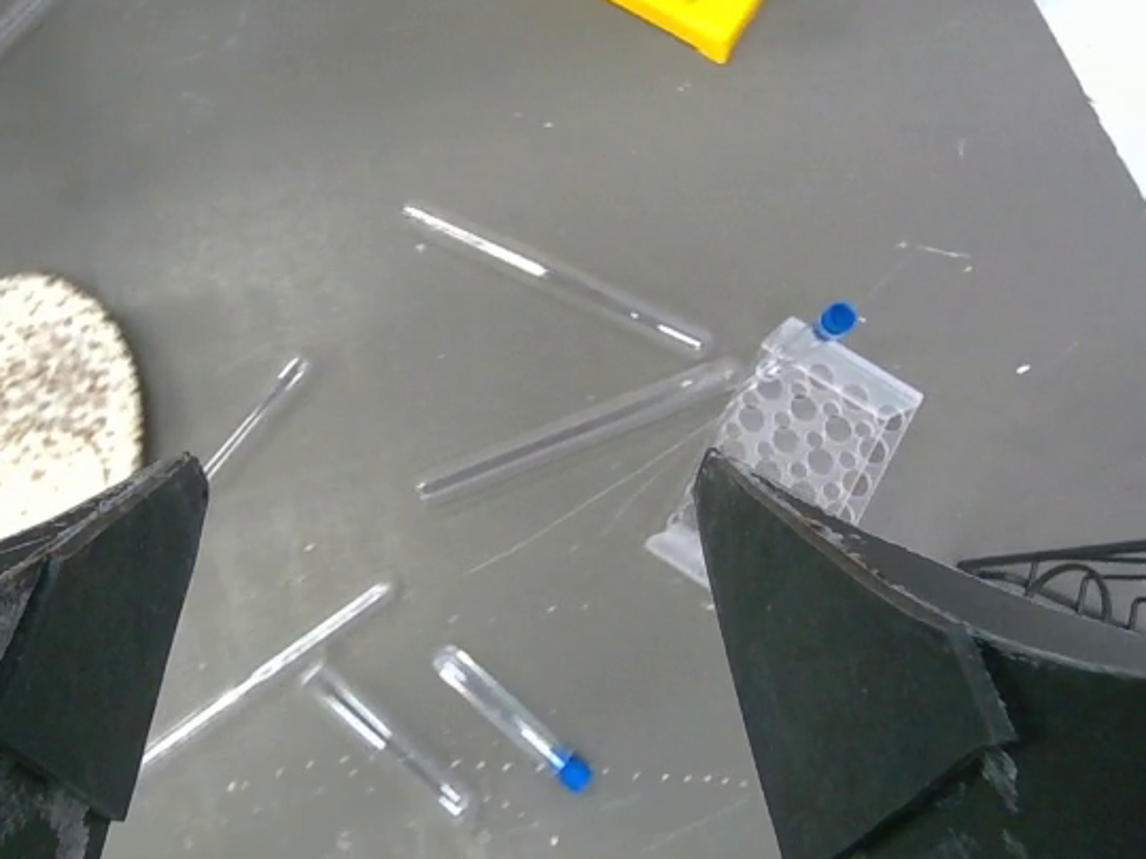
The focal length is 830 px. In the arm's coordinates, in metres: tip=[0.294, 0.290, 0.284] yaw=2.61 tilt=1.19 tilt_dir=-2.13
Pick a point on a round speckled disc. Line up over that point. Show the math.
Round speckled disc: pixel (26, 406)
Where the gripper would land: (424, 579)
Error right in the picture ≈ -0.203 m
Error up in the picture ≈ 0.083 m
Picture right, in the arm's axes = (cos(yaw), sin(yaw)) = (cos(2.61), sin(2.61)) = (-0.862, 0.507)
Picture up, in the arm's axes = (-sin(yaw), cos(yaw)) = (-0.507, -0.862)
Move = error right × picture right + error up × picture up = -0.203 × (-0.862, 0.507) + 0.083 × (-0.507, -0.862) = (0.133, -0.174) m
New position = tip + move = (0.294, 0.290) + (0.133, -0.174) = (0.427, 0.116) m
Distance to move = √(0.133² + (-0.174)²) = 0.219 m
Already lined up (within 0.02 m)? 0.219 ≥ 0.02, so no
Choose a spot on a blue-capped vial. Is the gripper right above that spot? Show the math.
Blue-capped vial: pixel (506, 713)
Where the gripper would land: (424, 579)
Error right in the picture ≈ 0.039 m
Error up in the picture ≈ -0.062 m
Picture right, in the arm's axes = (cos(yaw), sin(yaw)) = (cos(2.61), sin(2.61)) = (-0.862, 0.507)
Picture up, in the arm's axes = (-sin(yaw), cos(yaw)) = (-0.507, -0.862)
Move = error right × picture right + error up × picture up = 0.039 × (-0.862, 0.507) + (-0.062) × (-0.507, -0.862) = (-0.002, 0.073) m
New position = tip + move = (0.294, 0.290) + (-0.002, 0.073) = (0.292, 0.363) m
Distance to move = √((-0.002)² + 0.073²) = 0.073 m
Lined up (within 0.02 m)? 0.073 ≥ 0.02, so no
